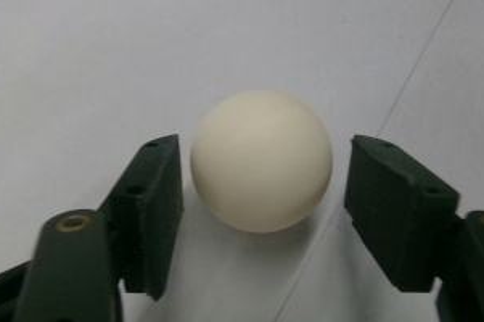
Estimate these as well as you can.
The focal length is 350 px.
the white ball width across (m): 0.04
depth at the white ball (m): 0.08
